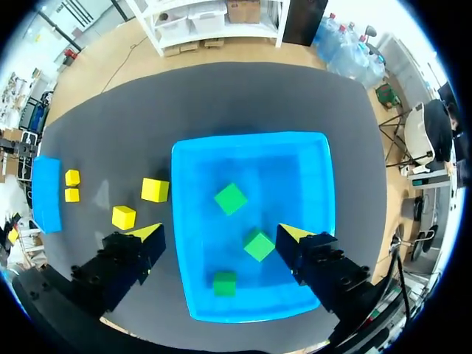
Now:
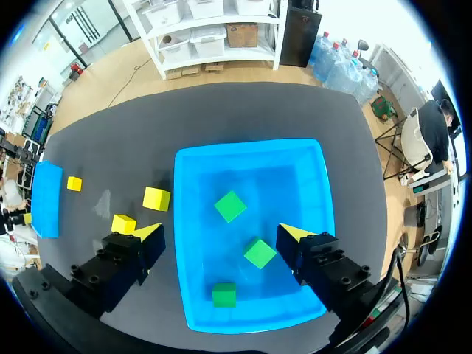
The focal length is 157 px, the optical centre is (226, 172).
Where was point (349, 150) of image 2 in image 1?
[355, 142]
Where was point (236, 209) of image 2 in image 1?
[236, 202]
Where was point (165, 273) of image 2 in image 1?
[166, 262]
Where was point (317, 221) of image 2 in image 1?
[318, 217]
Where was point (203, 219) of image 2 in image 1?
[203, 210]
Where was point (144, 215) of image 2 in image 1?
[144, 207]
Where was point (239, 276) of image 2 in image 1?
[238, 265]
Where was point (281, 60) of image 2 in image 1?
[284, 37]
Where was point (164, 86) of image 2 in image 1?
[162, 65]
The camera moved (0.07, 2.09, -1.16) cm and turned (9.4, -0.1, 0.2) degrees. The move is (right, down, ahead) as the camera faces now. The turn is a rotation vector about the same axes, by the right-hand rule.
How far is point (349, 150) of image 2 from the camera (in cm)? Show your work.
Same point in image 1: (355, 142)
Lens distortion: too large to triangulate
Depth by eye ≈ 22.4 cm
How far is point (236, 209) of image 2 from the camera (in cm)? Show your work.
Same point in image 1: (236, 202)
Lens distortion: small
Without the rotation = (236, 202) rotated by (-9.4, 0.1, -0.2) degrees = (237, 230)
Shift in y = 230 - 209 = 21 px
Pixels from centre = 230 - 172 = 58 px
Depth = (focal length · move down - pixels from centre · move ahead) / shift = (157 · 2.09 - 58 · (-1.16)) / 21 = (328.13 - (-67.28)) / 21 = 395.41 / 21 = 18.8 cm
